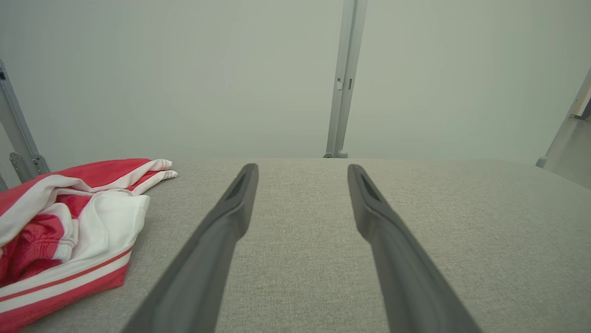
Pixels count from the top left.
Between pixel (376, 125) and the garment at (69, 231), the object deeper in the scene is pixel (376, 125).
Between pixel (227, 126) and pixel (474, 178), the object deeper in the scene is pixel (227, 126).
Between pixel (173, 231) and pixel (242, 66), the object deeper in the scene is pixel (242, 66).
Between pixel (524, 170) and pixel (167, 231), the object deeper in the scene is pixel (524, 170).
